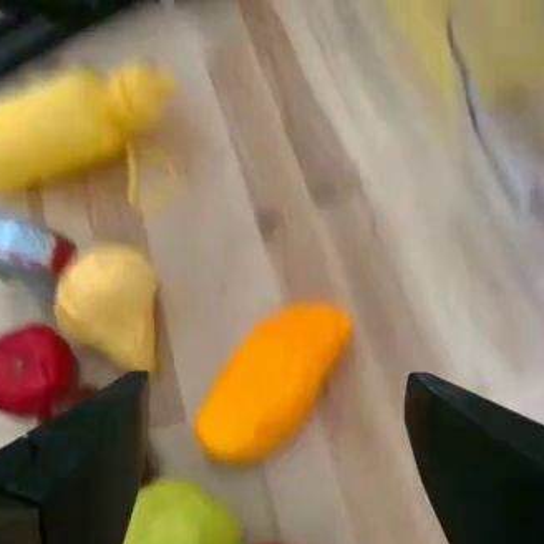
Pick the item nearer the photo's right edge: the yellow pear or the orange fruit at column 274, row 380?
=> The orange fruit
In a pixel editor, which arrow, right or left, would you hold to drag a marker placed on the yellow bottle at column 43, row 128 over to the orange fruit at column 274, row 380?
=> Right
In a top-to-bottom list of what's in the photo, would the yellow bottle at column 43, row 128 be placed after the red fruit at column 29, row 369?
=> No
